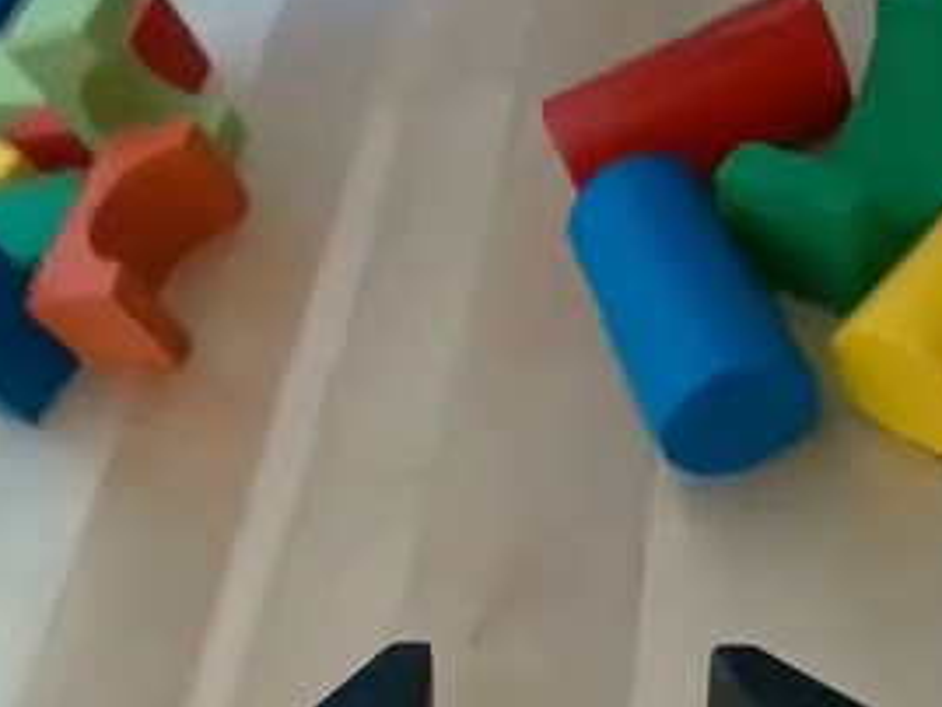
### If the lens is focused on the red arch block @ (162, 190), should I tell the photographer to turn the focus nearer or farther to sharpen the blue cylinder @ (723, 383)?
nearer

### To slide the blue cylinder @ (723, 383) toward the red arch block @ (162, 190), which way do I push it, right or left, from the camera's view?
left

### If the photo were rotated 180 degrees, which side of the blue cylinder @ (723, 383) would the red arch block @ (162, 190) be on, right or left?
right

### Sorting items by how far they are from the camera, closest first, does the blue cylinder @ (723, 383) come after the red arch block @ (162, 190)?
no

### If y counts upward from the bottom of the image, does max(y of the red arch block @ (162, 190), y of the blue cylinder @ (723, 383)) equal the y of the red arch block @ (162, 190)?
yes

